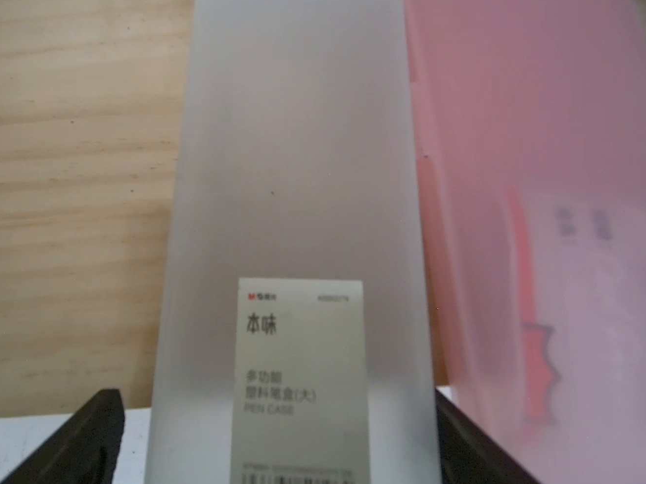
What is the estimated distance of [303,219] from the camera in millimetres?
93

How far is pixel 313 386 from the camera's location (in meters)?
0.09

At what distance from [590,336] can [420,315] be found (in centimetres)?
4.7

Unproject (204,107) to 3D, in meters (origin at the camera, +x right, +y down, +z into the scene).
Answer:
(-0.038, -0.040, 0.097)

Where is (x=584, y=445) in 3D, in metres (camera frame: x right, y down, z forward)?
(0.064, 0.047, 0.099)

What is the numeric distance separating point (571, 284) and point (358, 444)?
7.2cm

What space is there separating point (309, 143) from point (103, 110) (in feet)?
0.29

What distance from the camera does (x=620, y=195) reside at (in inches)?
4.45

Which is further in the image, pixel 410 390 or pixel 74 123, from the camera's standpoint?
pixel 74 123

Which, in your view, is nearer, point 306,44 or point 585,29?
point 306,44

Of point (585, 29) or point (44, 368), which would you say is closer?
point (44, 368)

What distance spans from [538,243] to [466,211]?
21mm

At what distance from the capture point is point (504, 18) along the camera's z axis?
122mm

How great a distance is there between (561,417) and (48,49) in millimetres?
214

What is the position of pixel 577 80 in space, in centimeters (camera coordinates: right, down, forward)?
(8.1, -5.0, 12.0)

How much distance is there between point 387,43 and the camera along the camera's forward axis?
0.355ft

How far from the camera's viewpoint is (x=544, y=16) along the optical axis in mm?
124

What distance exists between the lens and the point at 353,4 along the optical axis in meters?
0.11

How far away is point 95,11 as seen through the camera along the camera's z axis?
0.409 feet

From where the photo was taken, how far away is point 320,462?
82 millimetres

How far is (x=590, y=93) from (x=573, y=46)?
0.056 feet
